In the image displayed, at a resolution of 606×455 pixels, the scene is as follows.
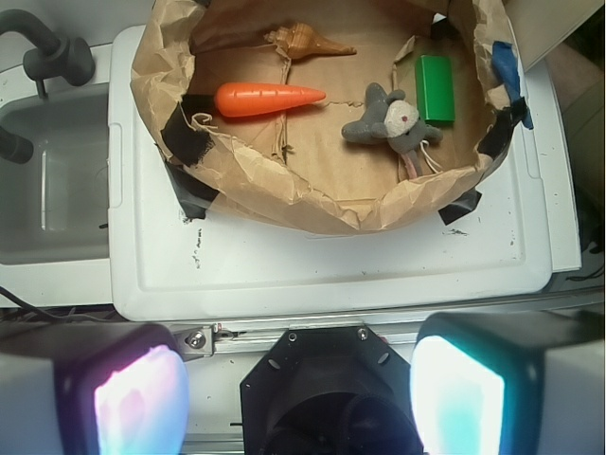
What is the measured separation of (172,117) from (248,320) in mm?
179

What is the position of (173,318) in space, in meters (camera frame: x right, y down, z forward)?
(-0.102, 0.076, 0.276)

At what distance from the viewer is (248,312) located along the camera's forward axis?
27.3 cm

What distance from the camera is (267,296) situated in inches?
10.79

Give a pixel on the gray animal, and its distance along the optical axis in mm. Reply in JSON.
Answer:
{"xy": [390, 122], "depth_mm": 240}

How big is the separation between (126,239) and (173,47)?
17.0 centimetres

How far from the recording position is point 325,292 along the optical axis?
0.894ft

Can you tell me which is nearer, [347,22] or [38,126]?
[347,22]

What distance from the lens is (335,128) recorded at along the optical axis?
282 millimetres

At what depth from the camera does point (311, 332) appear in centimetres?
26.6

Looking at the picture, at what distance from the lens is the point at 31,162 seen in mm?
370

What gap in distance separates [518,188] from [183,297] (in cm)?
32.1

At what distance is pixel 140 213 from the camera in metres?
0.29

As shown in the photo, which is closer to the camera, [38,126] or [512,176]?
[512,176]

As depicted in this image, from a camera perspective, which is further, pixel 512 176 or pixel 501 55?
pixel 512 176

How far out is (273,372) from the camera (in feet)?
0.81

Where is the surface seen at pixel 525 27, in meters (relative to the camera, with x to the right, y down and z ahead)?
(0.225, -0.195, 0.266)

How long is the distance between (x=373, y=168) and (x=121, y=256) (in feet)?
0.79

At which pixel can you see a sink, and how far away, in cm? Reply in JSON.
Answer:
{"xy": [47, 180], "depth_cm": 37.7}
